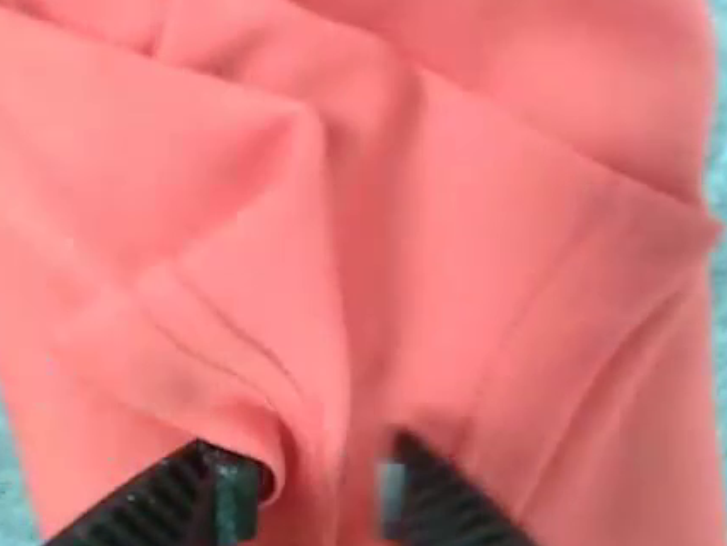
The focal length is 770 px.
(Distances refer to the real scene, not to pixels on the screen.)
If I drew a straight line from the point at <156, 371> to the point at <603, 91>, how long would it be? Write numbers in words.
nine centimetres

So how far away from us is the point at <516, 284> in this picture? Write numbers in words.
fourteen centimetres

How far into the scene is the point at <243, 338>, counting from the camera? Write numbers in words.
thirteen centimetres

